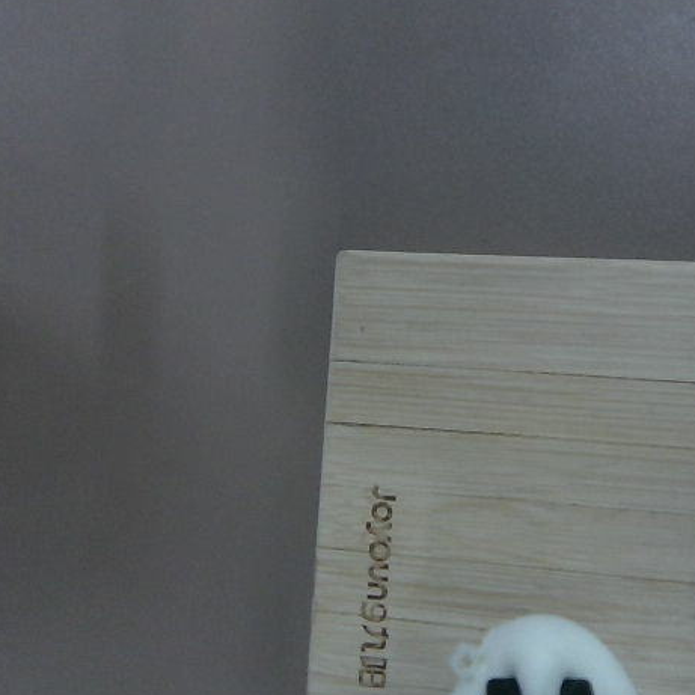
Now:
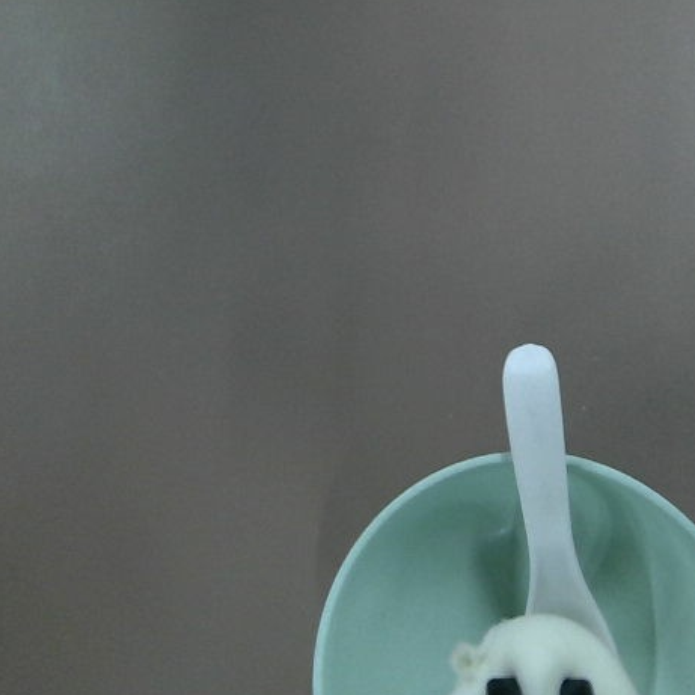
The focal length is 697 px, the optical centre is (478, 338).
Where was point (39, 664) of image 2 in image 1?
out of view
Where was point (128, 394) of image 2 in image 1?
out of view
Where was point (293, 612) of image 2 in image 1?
out of view
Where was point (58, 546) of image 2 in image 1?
out of view
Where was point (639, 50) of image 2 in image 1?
out of view
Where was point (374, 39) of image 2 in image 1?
out of view
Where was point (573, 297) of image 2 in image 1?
out of view
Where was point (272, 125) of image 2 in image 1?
out of view
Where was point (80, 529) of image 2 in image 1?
out of view
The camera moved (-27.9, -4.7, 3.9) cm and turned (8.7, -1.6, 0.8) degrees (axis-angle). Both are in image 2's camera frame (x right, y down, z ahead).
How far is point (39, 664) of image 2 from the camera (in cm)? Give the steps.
Same point in image 1: out of view, so can't triangulate
Depth by eye ≈ 28.7 cm
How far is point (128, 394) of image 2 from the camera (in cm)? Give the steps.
Same point in image 1: out of view, so can't triangulate
Depth by eye ≈ 30.5 cm
